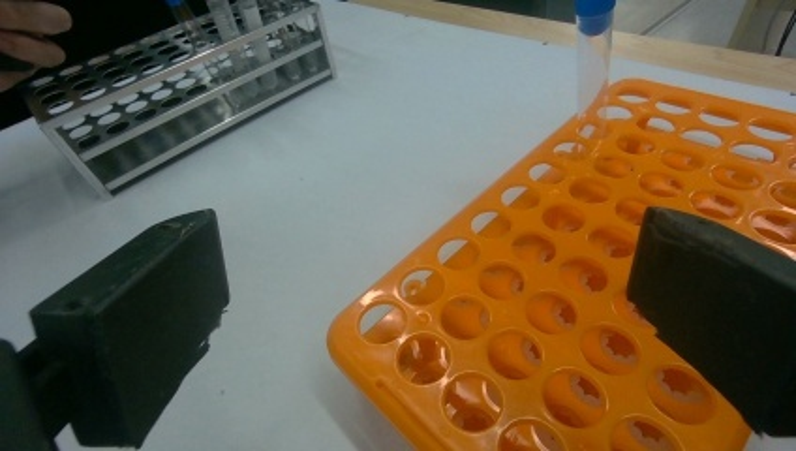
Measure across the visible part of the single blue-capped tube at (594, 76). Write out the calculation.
Real size: about 1.3 cm
Edge pixels: (579, 76), (609, 76)
Apparent size = 609 - 579 = 30 px
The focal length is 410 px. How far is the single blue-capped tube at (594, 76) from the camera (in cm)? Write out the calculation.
Depth = focal length * real size / apparent size = 410 * 1.3 / 30 = 17.8 cm
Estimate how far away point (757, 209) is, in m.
0.17
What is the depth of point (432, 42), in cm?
45.4
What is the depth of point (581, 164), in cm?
20.4
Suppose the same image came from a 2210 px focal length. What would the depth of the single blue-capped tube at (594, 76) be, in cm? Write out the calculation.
Depth = focal length * real size / apparent size = 2210 * 1.3 / 30 = 95.8 cm
